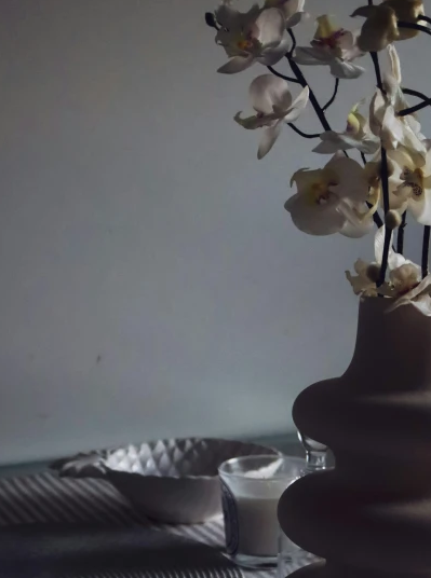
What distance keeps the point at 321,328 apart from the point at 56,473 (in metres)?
0.52

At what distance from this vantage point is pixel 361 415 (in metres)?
0.61

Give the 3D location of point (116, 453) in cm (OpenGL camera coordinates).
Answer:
(-12, -20, -117)

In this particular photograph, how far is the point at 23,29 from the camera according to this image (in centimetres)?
137

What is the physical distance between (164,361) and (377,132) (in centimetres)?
94

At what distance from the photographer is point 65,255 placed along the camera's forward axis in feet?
4.65

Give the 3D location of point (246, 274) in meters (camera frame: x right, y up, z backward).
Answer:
(0.05, 0.02, -1.53)

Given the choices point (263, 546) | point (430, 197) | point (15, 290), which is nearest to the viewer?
point (430, 197)

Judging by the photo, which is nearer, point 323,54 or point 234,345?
point 323,54

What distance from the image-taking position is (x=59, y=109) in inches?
54.9

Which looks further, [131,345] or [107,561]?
[131,345]

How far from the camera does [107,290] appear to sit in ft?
4.75

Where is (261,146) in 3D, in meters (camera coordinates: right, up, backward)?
(0.03, 0.10, -0.67)

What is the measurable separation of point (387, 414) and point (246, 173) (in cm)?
95

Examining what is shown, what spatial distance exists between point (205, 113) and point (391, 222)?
929 millimetres

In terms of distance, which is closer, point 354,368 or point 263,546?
point 354,368

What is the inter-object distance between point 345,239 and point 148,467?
0.59 m

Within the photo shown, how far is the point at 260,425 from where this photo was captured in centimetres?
157

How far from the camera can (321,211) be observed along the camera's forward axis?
63 centimetres

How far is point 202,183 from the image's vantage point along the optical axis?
1.49 meters

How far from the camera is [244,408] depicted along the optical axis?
5.10ft

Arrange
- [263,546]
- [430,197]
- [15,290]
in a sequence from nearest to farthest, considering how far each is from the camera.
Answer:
[430,197], [263,546], [15,290]

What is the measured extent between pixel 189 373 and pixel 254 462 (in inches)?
20.7
